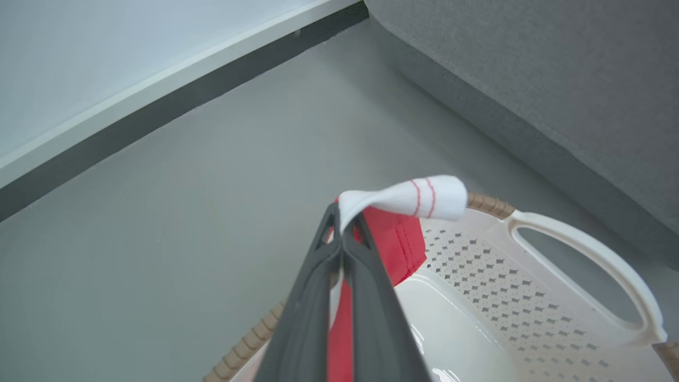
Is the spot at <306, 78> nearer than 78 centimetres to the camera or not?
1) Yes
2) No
1
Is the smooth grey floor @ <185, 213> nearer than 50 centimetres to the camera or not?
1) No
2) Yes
2
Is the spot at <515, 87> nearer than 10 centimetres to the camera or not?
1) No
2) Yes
1
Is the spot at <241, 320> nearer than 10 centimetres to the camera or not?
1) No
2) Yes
1
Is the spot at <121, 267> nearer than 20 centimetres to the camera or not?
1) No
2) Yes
1
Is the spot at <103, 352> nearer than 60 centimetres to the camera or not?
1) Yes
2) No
1
